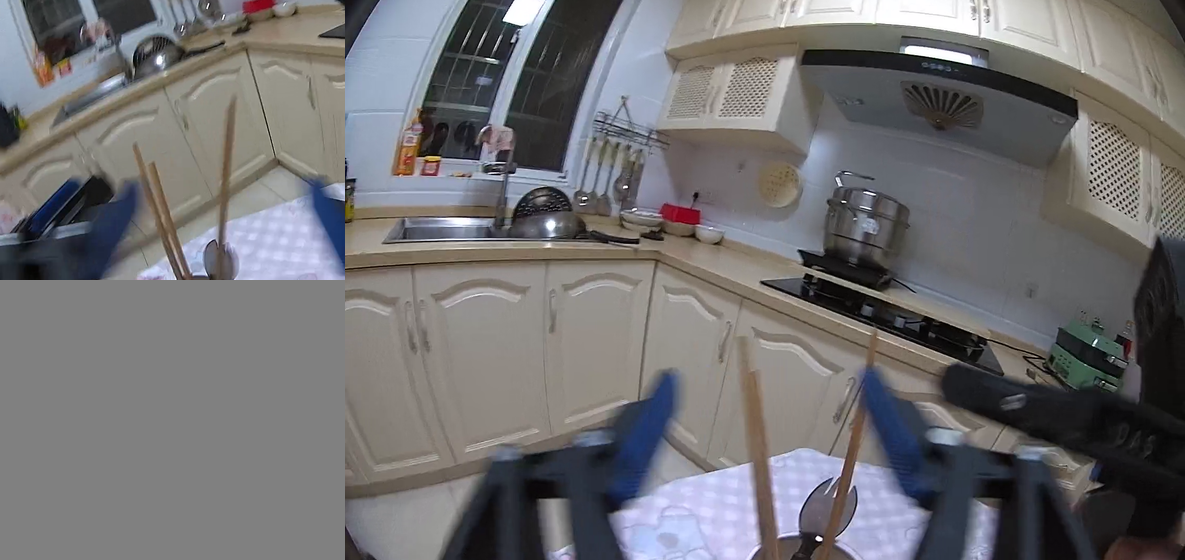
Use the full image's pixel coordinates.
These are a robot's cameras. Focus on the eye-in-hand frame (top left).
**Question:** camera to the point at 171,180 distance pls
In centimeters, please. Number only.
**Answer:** 123.5

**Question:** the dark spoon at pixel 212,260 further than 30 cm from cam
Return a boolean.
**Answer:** False

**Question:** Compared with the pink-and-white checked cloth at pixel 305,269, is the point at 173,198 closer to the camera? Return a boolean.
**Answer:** False

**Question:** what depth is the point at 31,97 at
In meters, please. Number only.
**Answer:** 1.412

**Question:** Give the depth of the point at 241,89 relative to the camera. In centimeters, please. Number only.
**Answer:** 117.9

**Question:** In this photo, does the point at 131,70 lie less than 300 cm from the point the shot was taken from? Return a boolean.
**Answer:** True

